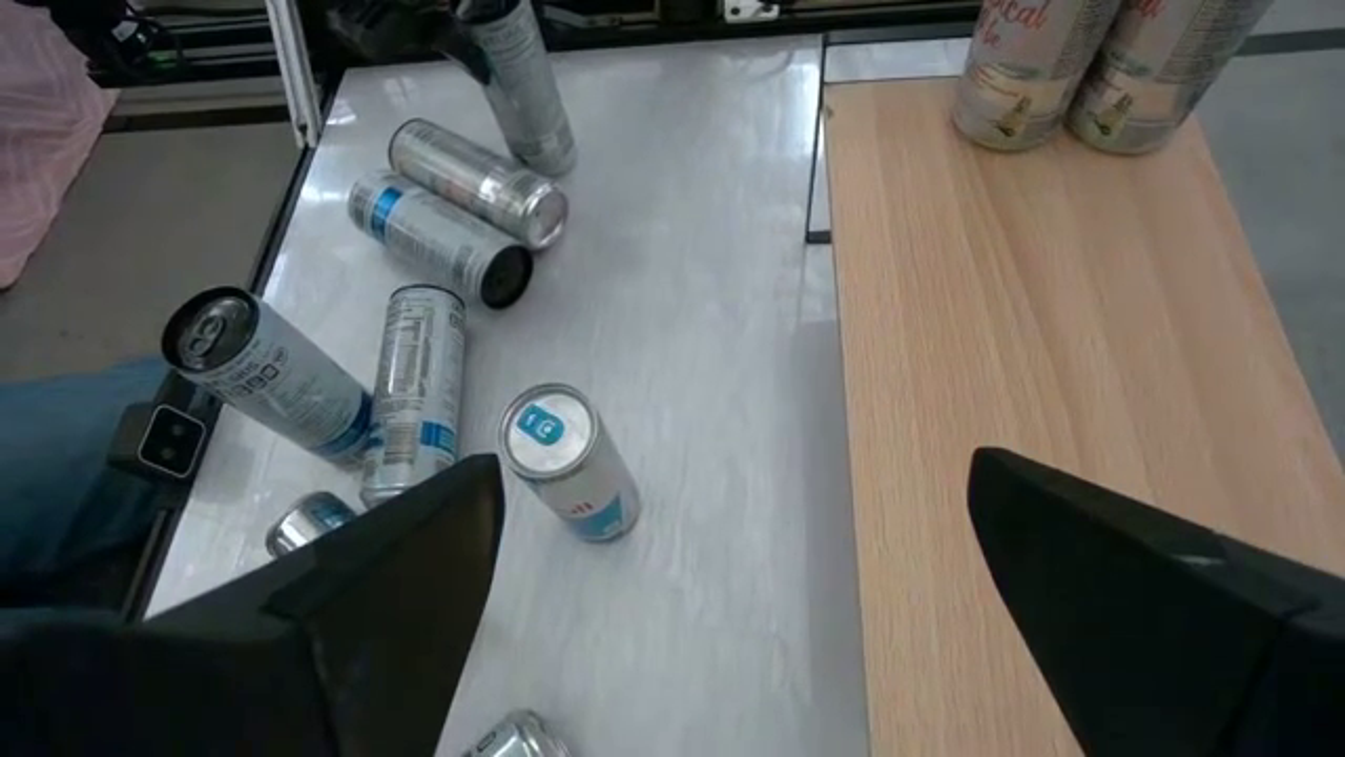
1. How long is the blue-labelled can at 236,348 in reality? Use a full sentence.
The estimated length of the blue-labelled can at 236,348 is 13.2 centimeters.
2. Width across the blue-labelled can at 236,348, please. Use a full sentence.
The span of the blue-labelled can at 236,348 from edge to edge is 5.4 centimeters.
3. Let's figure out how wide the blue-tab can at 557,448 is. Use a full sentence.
The width across the blue-tab can at 557,448 works out to 4.7 centimeters.
